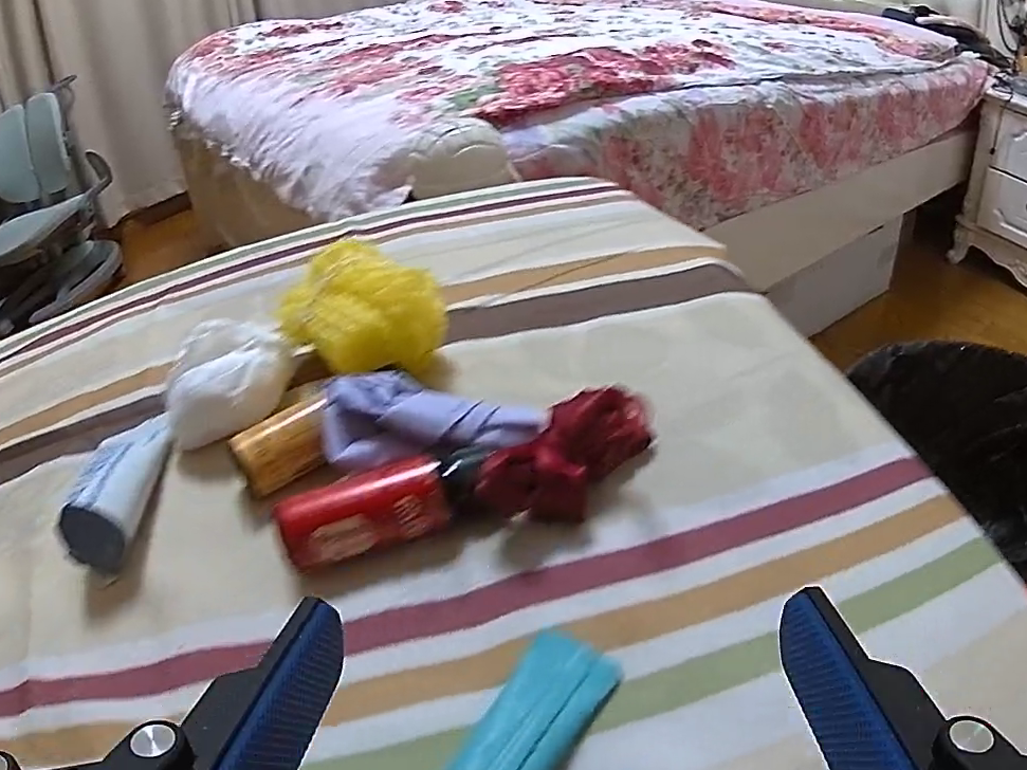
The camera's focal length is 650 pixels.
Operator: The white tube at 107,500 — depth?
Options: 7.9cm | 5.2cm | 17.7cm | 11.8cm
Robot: 17.7cm
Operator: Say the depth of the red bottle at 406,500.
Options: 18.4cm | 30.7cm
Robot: 18.4cm
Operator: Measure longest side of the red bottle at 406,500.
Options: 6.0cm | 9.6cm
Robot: 6.0cm
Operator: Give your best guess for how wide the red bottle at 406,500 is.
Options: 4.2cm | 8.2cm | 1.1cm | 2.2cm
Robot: 2.2cm
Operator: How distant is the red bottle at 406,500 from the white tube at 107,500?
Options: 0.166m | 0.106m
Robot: 0.106m
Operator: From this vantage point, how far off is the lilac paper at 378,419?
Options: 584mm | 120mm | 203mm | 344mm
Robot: 203mm
